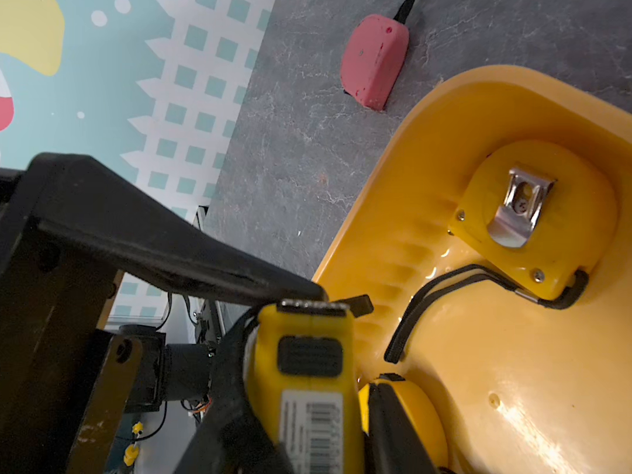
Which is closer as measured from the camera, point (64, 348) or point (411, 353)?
point (64, 348)

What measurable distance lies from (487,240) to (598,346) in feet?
0.177

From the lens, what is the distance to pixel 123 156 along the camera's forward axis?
24.60 inches

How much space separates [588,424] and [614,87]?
0.420 ft

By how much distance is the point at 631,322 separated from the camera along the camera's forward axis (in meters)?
0.154

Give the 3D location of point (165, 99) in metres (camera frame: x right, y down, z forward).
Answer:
(-0.240, -0.206, 0.600)

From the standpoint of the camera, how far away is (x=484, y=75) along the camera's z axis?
143 millimetres

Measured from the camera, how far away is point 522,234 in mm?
167

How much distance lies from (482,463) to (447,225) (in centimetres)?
10.7

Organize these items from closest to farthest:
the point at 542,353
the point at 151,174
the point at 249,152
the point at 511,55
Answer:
1. the point at 542,353
2. the point at 511,55
3. the point at 249,152
4. the point at 151,174

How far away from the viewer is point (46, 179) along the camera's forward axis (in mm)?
105

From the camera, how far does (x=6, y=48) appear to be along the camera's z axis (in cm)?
48.8

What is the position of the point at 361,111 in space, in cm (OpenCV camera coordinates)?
(3.7, -9.9, 32.3)

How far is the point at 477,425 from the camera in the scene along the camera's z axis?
204 millimetres

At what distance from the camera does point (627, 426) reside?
153 millimetres

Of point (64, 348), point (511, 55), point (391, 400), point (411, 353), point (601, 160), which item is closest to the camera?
point (391, 400)

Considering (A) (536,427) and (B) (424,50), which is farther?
(B) (424,50)

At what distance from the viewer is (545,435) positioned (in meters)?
0.177

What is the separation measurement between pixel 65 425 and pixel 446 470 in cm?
17.3

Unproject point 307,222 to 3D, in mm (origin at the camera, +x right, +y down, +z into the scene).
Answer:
(-9, -15, 378)

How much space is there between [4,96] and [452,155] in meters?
0.618

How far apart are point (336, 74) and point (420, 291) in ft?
0.714

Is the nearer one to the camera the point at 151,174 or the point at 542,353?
the point at 542,353
